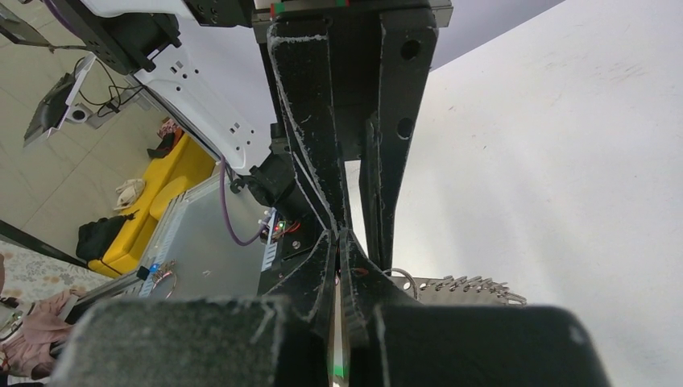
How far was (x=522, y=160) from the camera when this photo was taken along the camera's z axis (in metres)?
0.46

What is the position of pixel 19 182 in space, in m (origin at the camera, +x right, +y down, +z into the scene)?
(-2.015, -0.086, 2.152)

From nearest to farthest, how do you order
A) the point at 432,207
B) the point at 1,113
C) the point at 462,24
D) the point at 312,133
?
the point at 312,133, the point at 432,207, the point at 462,24, the point at 1,113

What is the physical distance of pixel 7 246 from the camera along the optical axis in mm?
1942

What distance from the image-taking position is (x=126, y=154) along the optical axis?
9.479 ft

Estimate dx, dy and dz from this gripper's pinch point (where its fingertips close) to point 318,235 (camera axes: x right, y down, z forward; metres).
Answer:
(-0.038, 0.048, 0.429)

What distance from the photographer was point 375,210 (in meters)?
0.16

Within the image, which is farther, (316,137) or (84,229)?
(84,229)

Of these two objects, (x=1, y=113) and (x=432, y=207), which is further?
(x=1, y=113)

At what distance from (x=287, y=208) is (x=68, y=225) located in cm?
243.8

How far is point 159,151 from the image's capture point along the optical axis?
3.02 m

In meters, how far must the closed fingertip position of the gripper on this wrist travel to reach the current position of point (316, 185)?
0.03

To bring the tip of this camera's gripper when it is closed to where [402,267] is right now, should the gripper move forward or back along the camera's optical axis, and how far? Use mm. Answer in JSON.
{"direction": "forward", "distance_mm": 300}

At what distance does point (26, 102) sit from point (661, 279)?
3.21m

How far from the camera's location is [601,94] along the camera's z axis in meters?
0.45

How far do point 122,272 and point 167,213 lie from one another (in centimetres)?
162.8

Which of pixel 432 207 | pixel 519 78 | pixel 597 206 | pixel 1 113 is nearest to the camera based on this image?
pixel 597 206

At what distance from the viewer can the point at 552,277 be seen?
34.4 cm

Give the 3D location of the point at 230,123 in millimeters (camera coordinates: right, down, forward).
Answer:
(-164, -107, 510)

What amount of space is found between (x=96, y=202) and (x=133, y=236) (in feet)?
1.81

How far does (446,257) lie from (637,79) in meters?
0.34

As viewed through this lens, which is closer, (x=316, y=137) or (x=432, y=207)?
(x=316, y=137)

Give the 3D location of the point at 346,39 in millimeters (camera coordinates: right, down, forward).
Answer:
(2, -61, 135)

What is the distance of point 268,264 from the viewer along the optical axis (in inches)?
23.67

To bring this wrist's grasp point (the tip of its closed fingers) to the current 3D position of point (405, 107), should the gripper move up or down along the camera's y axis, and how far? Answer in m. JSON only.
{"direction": "up", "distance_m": 0.055}

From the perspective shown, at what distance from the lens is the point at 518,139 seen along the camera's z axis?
482 millimetres

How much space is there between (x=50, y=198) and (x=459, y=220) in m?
2.77
